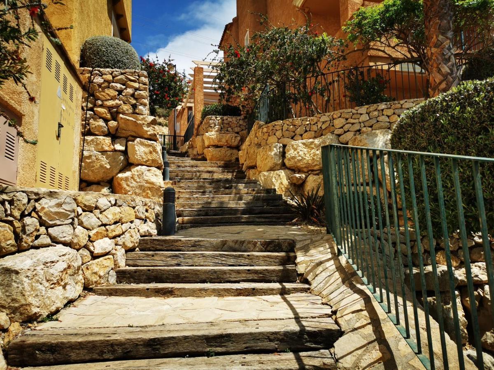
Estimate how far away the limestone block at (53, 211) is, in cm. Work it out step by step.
Endpoints: (35, 210), (76, 210)
Real span: about 38.2 cm
Span in pixels = 76 - 35 = 41 px
Focal length: about 330 px
Depth = focal length * real span / span in pixels = 330 * 38.2 / 41 = 307.5 cm
